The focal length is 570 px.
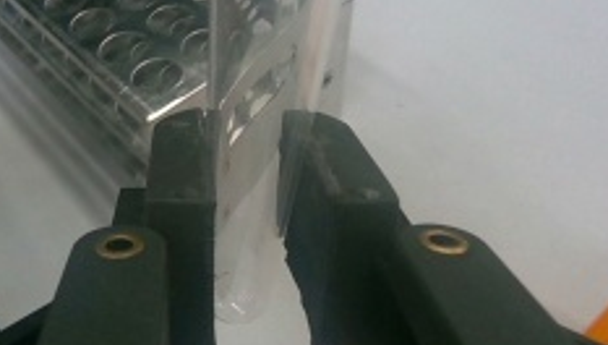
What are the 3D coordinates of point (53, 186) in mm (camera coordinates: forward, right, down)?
(258, -121, 7)

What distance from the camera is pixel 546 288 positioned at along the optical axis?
0.767 feet

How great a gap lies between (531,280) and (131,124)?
16.4 cm

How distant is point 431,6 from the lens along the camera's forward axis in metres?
0.349

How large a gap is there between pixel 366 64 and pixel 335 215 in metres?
0.247

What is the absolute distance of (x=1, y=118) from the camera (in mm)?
286

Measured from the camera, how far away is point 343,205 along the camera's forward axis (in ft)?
0.260

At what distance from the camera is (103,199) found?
25.4 centimetres

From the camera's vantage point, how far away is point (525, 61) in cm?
31.7

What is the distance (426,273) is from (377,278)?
0.50 inches

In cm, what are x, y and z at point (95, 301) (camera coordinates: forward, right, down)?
(6.1, -2.3, 1.5)

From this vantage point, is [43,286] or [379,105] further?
[379,105]

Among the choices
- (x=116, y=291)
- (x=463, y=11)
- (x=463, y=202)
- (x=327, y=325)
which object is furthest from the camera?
(x=463, y=11)

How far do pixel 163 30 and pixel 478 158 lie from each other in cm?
15.3

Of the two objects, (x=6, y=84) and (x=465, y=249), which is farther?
(x=6, y=84)

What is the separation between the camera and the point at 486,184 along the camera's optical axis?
265 mm

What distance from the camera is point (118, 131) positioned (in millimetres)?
221
